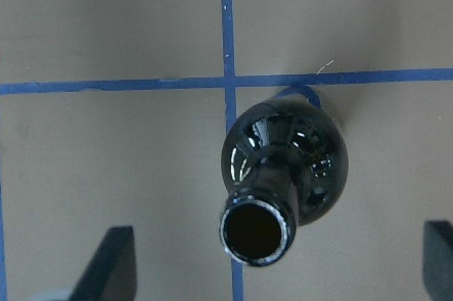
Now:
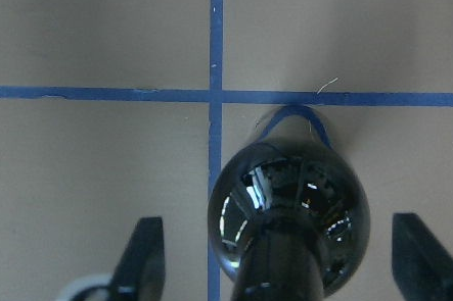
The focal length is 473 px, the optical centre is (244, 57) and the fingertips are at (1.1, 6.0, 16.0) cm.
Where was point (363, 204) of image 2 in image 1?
[342, 150]
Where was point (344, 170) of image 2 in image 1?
[328, 124]
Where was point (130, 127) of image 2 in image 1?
[158, 111]
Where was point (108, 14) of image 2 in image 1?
[136, 16]
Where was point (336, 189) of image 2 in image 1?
[321, 137]
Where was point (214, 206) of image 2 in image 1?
[225, 158]
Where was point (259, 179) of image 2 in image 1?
[258, 129]
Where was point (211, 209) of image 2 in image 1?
[223, 159]
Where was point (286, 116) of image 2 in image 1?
[289, 94]
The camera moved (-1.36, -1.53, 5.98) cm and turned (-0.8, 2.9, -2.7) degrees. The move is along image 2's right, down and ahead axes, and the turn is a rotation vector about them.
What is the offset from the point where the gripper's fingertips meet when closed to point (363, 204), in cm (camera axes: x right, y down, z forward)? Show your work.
Same point in image 1: (342, 150)
Lens distortion: small
With the camera's turn undone = (342, 150) rotated by (0.8, -2.9, 2.7) degrees = (313, 146)
Parallax in y = 146 - 204 = -58 px
Pixels from centre = 146 - 57 = 89 px
Depth = (focal length × move down - pixels from centre × move ahead) / parallax = (473 × (-1.53) - 89 × 5.98) / (-58) = (-723.69 - 532.22) / (-58) = -1255.91 / (-58) = 21.7 cm
Right of the camera = (x - centre x) × depth / focal length = (363 - 244) × 21.7 / 473 = 5.5 cm
Down from the camera = (y - centre y) × depth / focal length = (204 - 57) × 21.7 / 473 = 6.7 cm
From the fingertips = (right, down, depth) - fingertips = (5.5, 6.7, 21.7) - (1.1, 6.0, 16.0) = (4.4, 0.7, 5.7) cm
Would the fingertips close on that exact spot? no
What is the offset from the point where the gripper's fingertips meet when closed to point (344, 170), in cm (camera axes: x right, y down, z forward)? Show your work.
Same point in image 1: (328, 124)
Lens distortion: small
With the camera's turn undone = (328, 124) rotated by (0.8, -2.9, 2.7) degrees = (300, 120)
Parallax in y = 120 - 170 = -50 px
Pixels from centre = 120 - 57 = 63 px
Depth = (focal length × move down - pixels from centre × move ahead) / parallax = (473 × (-1.53) - 63 × 5.98) / (-50) = (-723.69 - 376.74) / (-50) = -1100.43 / (-50) = 22.0 cm
Right of the camera = (x - centre x) × depth / focal length = (344 - 244) × 22.0 / 473 = 4.7 cm
Down from the camera = (y - centre y) × depth / focal length = (170 - 57) × 22.0 / 473 = 5.3 cm
From the fingertips = (right, down, depth) - fingertips = (4.7, 5.3, 22.0) - (1.1, 6.0, 16.0) = (3.6, -0.7, 6.0) cm
Would the fingertips close on that exact spot? no
